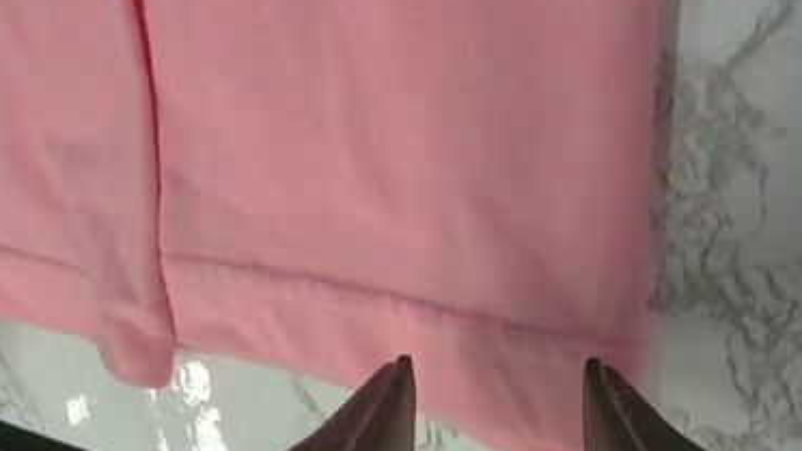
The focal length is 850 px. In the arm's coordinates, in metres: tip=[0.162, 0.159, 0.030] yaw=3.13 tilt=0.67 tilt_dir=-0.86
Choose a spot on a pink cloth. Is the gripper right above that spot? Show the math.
Pink cloth: at (255, 48)
Going straight down, the gripper lands at: (533, 350)
Offset right in the picture ≈ -0.063 m
Offset up in the picture ≈ 0.053 m
Picture right, in the arm's axes = (cos(yaw), sin(yaw)) = (cos(3.13), sin(3.13)) = (-1.000, 0.012)
Picture up, in the arm's axes = (-sin(yaw), cos(yaw)) = (-0.012, -1.000)
Move = offset right × picture right + offset up × picture up = -0.063 × (-1.000, 0.012) + 0.053 × (-0.012, -1.000) = (0.062, -0.054) m
Target = tip + move = (0.162, 0.159) + (0.062, -0.054) = (0.224, 0.105) m
Distance to move = √(0.062² + (-0.054)²) = 0.082 m
Lined up (within 0.02 m)? 0.082 ≥ 0.02, so no
